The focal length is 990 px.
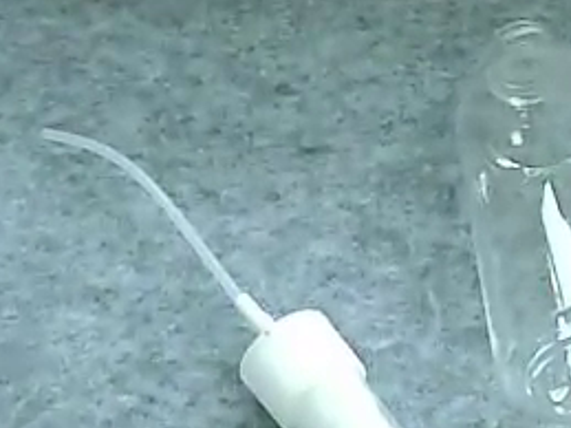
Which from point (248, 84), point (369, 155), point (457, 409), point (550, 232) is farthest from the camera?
point (248, 84)

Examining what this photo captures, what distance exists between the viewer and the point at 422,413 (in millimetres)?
216

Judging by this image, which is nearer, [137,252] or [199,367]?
[199,367]

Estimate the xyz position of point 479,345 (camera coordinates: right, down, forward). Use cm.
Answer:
(4.5, 3.0, 22.8)

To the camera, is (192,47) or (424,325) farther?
(192,47)

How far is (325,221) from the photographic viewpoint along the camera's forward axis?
0.26m

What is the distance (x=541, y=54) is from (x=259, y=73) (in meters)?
0.08

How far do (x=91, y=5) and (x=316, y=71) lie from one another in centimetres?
8.1

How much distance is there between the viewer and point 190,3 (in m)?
0.33

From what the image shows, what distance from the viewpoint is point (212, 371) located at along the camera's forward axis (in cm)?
22.7

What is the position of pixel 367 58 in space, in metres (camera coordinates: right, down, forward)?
(0.025, -0.047, 0.304)

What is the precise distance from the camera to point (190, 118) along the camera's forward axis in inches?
11.37

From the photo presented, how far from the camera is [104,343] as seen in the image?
23.4 cm

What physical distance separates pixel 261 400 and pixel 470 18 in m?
0.16

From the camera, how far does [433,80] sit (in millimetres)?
295

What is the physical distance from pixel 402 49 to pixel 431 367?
118mm

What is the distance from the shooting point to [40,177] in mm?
275
